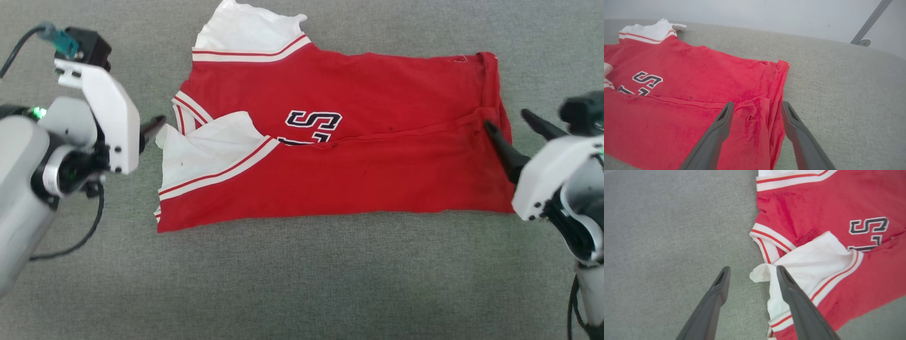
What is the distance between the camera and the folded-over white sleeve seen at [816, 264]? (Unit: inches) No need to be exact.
About 7 inches

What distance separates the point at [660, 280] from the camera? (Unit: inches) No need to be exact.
About 7 inches

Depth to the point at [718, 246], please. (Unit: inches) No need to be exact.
About 8 inches

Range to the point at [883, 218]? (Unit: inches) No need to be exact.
About 7 inches

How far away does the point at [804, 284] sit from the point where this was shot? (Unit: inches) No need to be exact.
About 7 inches

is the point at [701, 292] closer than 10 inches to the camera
Yep

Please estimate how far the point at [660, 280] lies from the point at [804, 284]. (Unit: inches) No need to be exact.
About 9 inches

